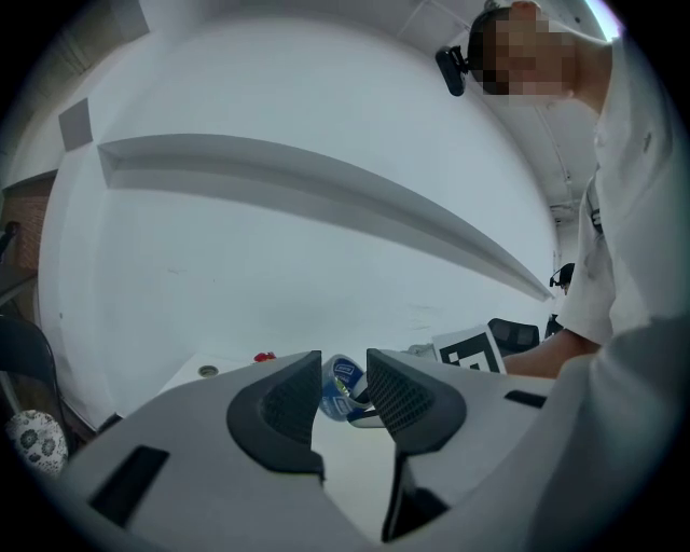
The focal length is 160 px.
From this vantage point, how far off is pixel [382, 155]? A rough figure will do. Answer in a sentence.

The distance between the lens and pixel [382, 155] is 46 centimetres.

Between pixel [306, 263] and pixel [424, 285], what's closest to the camera? Answer in a sentence.

Between pixel [424, 285] and pixel [306, 263], the nearer to the camera turns out to be pixel [306, 263].

Now find how far pixel [306, 263] is from pixel [424, 285]. A rough figure will do. Answer in a sentence.

The 3D distance between pixel [424, 285] and pixel [306, 263] comes to 54 centimetres.

depth of pixel [294, 342]
A rough figure will do. Answer in a sentence.

The distance between the lens and pixel [294, 342] is 56 centimetres.

Kindly provide the distance between pixel [294, 342] and pixel [382, 155]. A rough figure will do. Tell me briefly.

Straight-line distance, pixel [294, 342] to pixel [382, 155]: 72 centimetres.

Estimate the camera's range to pixel [301, 153]. A rough figure will do. Answer in a sentence.

Pixel [301, 153] lies at roughly 40 centimetres from the camera.

Please report the distance between the lens and pixel [401, 193]. A rough figure will do. Answer in a sentence.

From the viewpoint of this photo, pixel [401, 193] is 53 centimetres away.

